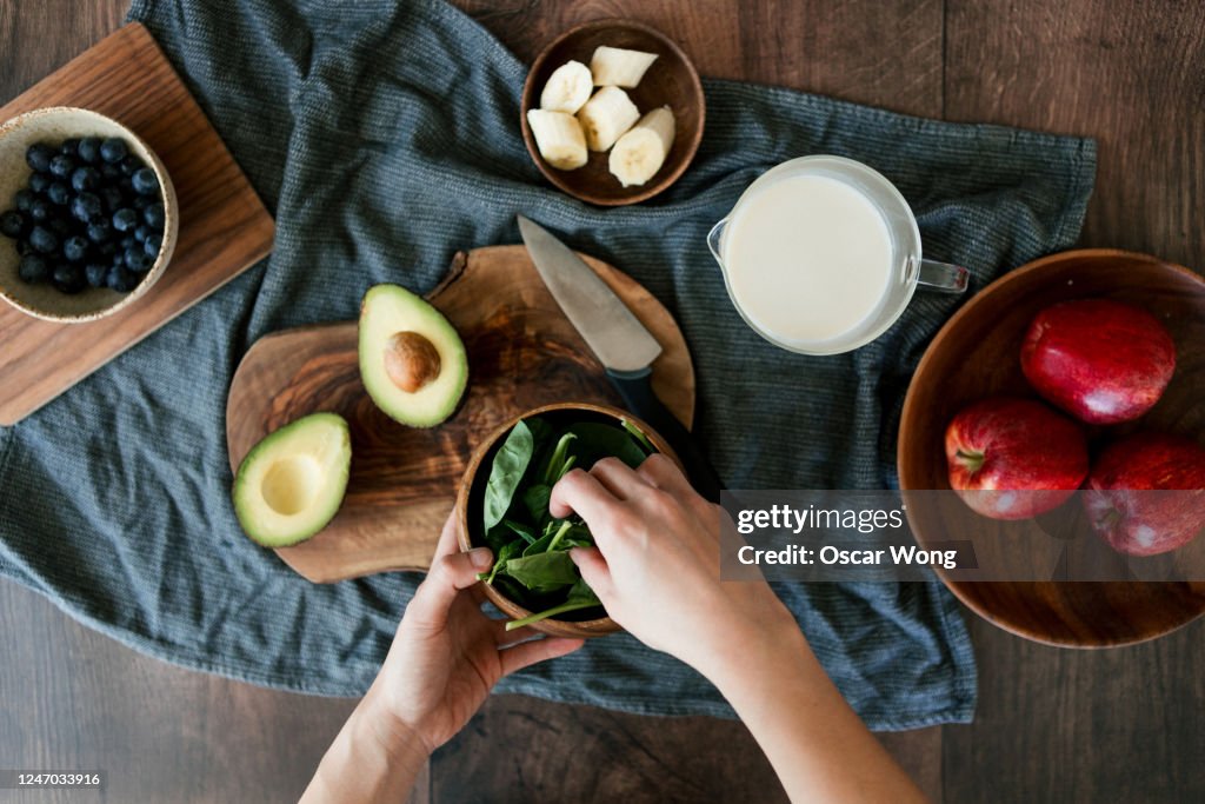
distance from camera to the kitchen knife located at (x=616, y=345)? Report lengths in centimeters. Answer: 77 cm
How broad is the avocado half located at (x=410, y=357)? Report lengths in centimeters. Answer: 7 cm
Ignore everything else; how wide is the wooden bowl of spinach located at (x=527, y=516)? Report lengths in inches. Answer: 5 in
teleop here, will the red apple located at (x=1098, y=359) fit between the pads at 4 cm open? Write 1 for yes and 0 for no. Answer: 0
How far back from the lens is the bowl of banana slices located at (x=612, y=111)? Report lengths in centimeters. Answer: 78 cm
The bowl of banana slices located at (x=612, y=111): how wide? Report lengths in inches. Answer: 5 in
